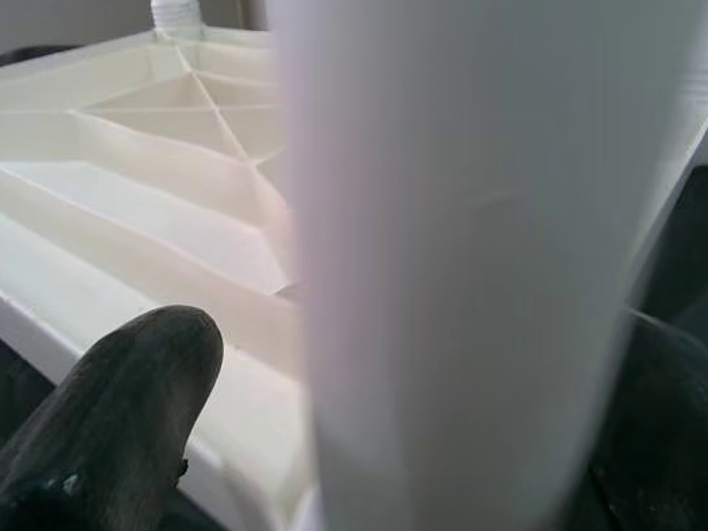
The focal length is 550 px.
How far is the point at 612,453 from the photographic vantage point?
2.98 inches

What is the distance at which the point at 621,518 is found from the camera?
0.074 meters

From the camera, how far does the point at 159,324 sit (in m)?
0.082

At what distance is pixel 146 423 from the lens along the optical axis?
68mm

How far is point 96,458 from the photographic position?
0.059m

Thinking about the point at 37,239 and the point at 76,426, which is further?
the point at 37,239

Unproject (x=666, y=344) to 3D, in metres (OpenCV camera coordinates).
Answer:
(0.040, 0.010, 0.072)

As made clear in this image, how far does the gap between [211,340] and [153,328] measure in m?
0.012

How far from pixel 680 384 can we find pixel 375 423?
0.124 ft

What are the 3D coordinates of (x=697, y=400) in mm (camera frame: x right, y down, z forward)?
(41, 16, 67)

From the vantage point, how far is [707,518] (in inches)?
2.52

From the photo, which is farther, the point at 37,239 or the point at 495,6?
the point at 37,239

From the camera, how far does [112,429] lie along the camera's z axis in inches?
2.45

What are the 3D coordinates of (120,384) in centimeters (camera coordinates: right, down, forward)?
(-2.9, 1.5, 6.6)

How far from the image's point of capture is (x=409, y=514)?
2.70 inches

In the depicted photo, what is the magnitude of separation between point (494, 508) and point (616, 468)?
1.9 cm

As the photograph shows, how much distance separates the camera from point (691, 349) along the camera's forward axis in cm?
7.2

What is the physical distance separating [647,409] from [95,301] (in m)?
0.147
